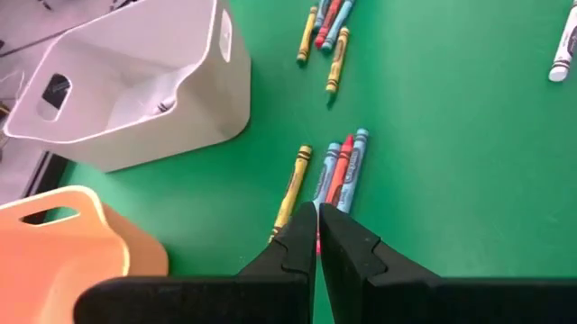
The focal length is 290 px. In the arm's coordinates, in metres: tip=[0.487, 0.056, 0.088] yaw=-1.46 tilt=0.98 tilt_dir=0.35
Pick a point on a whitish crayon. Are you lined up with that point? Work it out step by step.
Whitish crayon: pixel (562, 54)
Going straight down, the gripper lands at: (354, 270)
Error right in the image ≈ 0.156 m
Error up in the image ≈ 0.126 m
Image right, in the arm's axes = (cos(yaw), sin(yaw)) = (cos(-1.46), sin(-1.46)) = (0.111, -0.994)
Image up, in the arm's axes = (-sin(yaw), cos(yaw)) = (0.994, 0.111)
Move = error right × image right + error up × image up = 0.156 × (0.111, -0.994) + 0.126 × (0.994, 0.111) = (0.143, -0.141) m
Target = tip + move = (0.487, 0.056) + (0.143, -0.141) = (0.630, -0.085) m
Length of the move = √(0.143² + (-0.141)²) = 0.201 m
Lined up (within 0.02 m)? 0.201 ≥ 0.02, so no
